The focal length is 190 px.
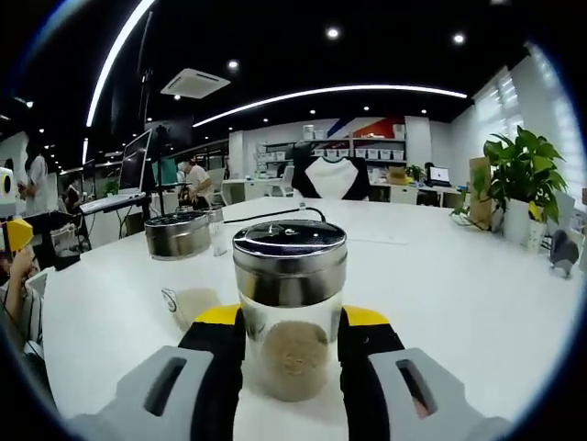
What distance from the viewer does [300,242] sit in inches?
3.15

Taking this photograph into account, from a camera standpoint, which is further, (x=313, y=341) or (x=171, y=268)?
(x=171, y=268)

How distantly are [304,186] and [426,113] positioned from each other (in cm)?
487.4

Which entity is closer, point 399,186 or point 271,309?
point 271,309

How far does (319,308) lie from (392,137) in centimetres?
536.2

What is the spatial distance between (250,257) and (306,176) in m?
1.110

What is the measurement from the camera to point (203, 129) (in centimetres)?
547.1

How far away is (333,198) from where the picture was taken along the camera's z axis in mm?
1095

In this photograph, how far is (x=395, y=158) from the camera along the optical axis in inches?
161.39

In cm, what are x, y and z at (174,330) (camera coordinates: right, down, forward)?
(-12.6, 11.8, 15.5)

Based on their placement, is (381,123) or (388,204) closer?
(388,204)

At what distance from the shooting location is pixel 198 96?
275.6 centimetres

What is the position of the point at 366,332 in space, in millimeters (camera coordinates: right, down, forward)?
(32, 49, 70)

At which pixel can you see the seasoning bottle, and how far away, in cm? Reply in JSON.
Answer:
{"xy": [290, 312], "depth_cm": 7.4}

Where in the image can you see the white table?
(459, 294)

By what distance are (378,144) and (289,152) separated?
238.9 centimetres

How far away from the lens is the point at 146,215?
0.679 metres

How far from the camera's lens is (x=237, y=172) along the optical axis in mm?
5976

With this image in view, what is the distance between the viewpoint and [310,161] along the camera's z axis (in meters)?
1.163
